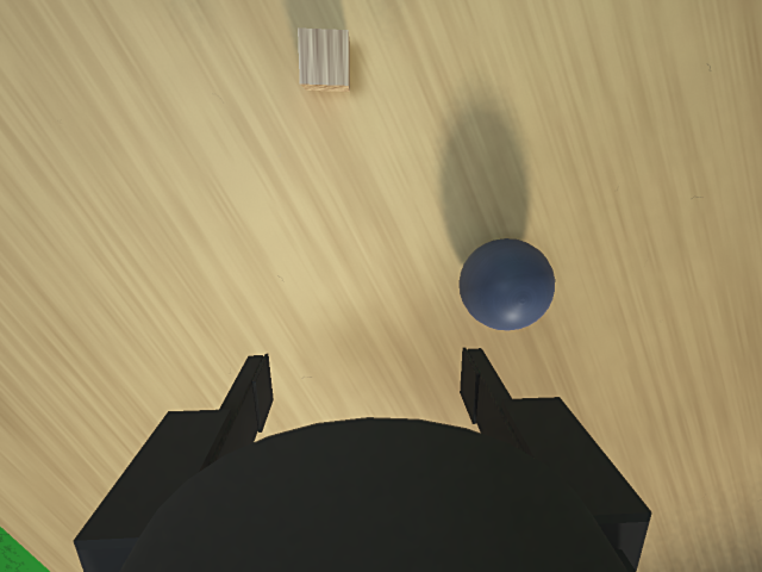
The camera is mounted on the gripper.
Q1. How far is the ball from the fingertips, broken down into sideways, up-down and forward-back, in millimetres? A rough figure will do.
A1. right by 59, up by 21, forward by 34

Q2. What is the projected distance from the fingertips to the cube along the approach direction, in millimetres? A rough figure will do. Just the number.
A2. 55

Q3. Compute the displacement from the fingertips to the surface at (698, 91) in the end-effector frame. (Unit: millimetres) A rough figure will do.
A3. right by 154, up by 99, forward by 74

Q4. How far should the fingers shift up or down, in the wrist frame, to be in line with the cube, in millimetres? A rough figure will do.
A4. up by 107

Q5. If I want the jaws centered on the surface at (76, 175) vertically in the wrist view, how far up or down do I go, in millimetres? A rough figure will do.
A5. up by 62

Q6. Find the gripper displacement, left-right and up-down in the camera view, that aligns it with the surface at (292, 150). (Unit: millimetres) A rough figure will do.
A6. left by 33, up by 73

